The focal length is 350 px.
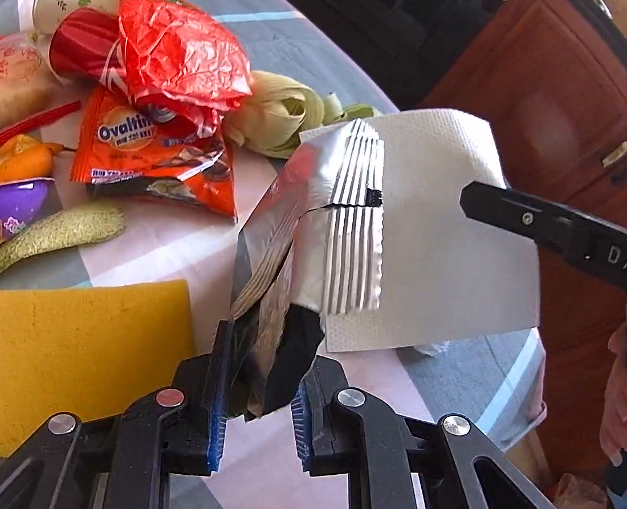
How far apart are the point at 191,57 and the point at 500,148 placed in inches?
27.04

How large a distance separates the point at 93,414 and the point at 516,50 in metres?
0.771

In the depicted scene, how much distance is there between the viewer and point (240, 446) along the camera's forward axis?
151 millimetres

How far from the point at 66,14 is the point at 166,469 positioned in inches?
11.26

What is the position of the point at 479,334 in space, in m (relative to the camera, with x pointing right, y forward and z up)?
(0.098, 0.185, -0.046)

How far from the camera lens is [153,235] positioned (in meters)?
0.173

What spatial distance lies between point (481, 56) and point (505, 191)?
0.615 meters

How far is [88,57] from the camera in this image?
0.147m

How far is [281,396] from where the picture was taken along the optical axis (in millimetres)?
83

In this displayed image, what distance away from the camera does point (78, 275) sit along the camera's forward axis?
0.149 meters

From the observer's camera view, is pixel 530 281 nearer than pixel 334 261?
No

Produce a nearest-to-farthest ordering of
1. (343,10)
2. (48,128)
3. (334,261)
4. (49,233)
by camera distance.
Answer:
(334,261)
(49,233)
(48,128)
(343,10)

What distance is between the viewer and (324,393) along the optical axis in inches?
3.38

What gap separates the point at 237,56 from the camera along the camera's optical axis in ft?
0.569

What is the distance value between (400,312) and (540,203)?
93 millimetres

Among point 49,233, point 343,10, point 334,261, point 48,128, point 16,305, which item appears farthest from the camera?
point 343,10

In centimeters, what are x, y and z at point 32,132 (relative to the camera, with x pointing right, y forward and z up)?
(-16.8, 15.4, 7.5)

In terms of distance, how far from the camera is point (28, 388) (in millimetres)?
92

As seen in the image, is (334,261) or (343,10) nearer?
(334,261)

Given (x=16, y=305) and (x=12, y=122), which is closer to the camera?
(x=16, y=305)

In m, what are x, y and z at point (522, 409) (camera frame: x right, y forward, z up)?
(0.188, 0.246, -0.133)

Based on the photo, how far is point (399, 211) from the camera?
181 mm

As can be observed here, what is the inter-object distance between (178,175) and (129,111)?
0.053 metres
